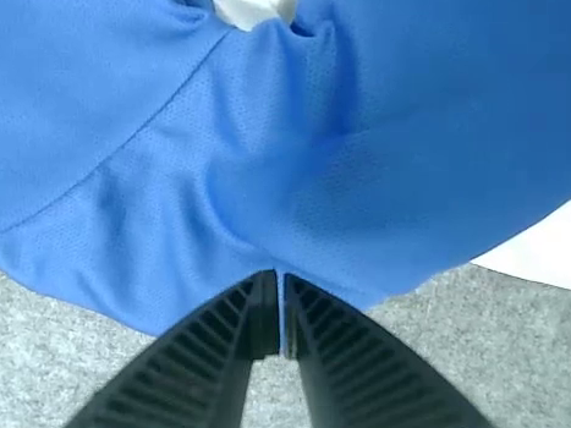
From the lens, the surface at (284, 213) is about 14 cm away.
Relative to the camera, the surface at (182, 26) sits at a depth of 15 cm.
The camera sees the surface at (412, 235) at a depth of 14 cm.
The surface at (284, 213) and the surface at (412, 235) are 3 cm apart.
Measured from the camera, the surface at (232, 80) is 15 cm away.
The straight-line distance between the surface at (232, 80) and the surface at (164, 29) is 2 cm.
